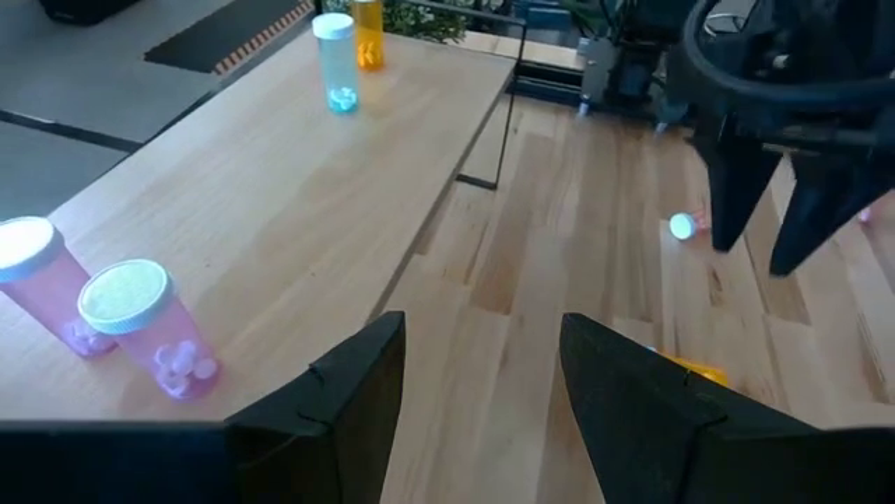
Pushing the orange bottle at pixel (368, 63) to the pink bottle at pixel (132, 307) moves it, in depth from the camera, closer
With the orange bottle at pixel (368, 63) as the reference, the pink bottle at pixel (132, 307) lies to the left in the picture.
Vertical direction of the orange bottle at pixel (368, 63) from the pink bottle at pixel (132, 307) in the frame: up
